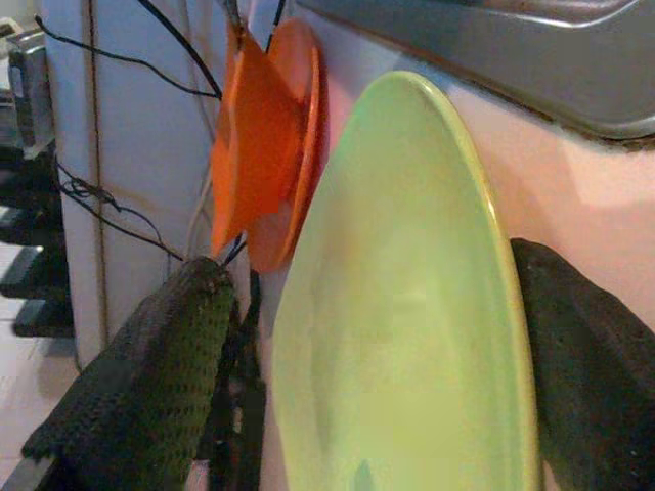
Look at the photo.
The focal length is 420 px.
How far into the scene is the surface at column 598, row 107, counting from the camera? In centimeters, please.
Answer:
8.5 cm
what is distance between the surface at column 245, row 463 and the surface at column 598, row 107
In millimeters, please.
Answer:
420 mm
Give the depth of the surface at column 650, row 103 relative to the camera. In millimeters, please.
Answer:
76 mm
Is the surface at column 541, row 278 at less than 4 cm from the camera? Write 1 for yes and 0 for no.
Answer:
0
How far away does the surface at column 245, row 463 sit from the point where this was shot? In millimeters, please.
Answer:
399 mm
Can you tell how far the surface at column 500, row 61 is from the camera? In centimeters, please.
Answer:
10.8 cm
